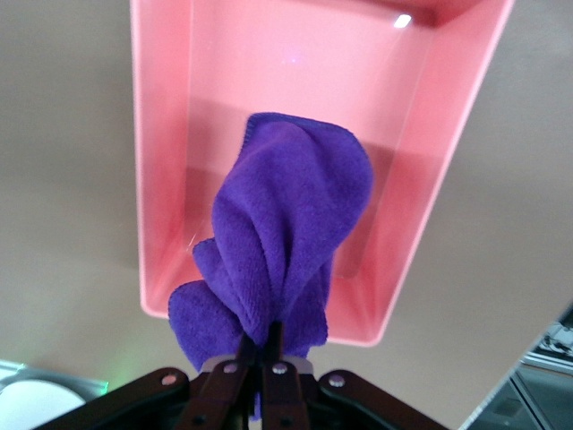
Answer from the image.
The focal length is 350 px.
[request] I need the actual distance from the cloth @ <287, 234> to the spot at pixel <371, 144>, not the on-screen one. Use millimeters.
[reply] 242
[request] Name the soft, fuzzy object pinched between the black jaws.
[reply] A cloth.
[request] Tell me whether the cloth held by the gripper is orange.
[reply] No, it's purple.
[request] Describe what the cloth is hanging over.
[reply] The cloth is held over the pink bin.
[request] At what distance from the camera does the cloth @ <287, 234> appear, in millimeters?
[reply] 149
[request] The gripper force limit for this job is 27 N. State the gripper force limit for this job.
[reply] 27 N
